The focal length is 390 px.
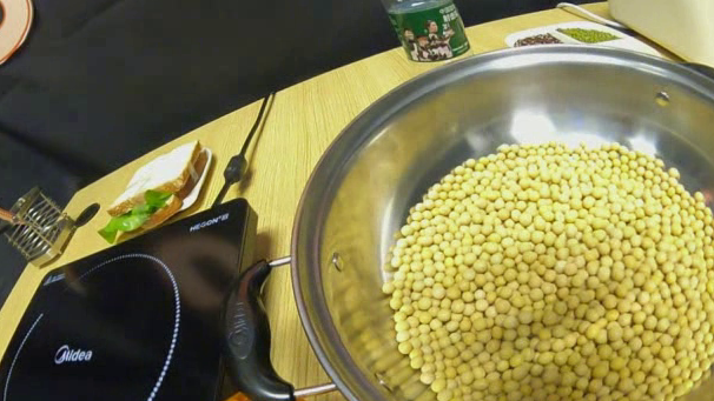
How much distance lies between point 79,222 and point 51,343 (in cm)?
30.0

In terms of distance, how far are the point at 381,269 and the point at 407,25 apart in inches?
9.52

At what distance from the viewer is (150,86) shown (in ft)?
1.81

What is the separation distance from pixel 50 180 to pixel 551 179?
865mm

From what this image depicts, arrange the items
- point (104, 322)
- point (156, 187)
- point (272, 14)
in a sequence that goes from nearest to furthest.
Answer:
1. point (104, 322)
2. point (156, 187)
3. point (272, 14)

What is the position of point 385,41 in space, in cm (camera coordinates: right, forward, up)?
(6.1, 58.4, 29.7)

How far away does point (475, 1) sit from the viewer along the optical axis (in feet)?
1.77

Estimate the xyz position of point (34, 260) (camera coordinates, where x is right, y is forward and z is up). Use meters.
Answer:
(-0.421, 0.369, -0.088)

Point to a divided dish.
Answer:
[569, 37]

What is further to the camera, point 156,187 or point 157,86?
point 157,86

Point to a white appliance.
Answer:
(668, 4)

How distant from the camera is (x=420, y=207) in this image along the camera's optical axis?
0.23 meters

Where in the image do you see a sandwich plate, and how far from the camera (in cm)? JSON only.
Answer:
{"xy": [157, 186], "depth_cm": 31.6}

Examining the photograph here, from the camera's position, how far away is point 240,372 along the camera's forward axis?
0.12m

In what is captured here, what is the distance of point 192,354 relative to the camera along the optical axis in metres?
0.16

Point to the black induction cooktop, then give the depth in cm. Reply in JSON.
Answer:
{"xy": [91, 356], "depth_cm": 17.1}

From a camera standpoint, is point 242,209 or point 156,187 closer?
point 242,209

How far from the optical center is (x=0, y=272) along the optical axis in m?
0.59

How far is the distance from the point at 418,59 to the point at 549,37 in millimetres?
215

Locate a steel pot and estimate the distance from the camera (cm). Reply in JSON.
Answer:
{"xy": [376, 147], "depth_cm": 22.7}

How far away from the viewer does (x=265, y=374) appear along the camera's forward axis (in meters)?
0.12

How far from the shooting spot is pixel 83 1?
1.360 ft
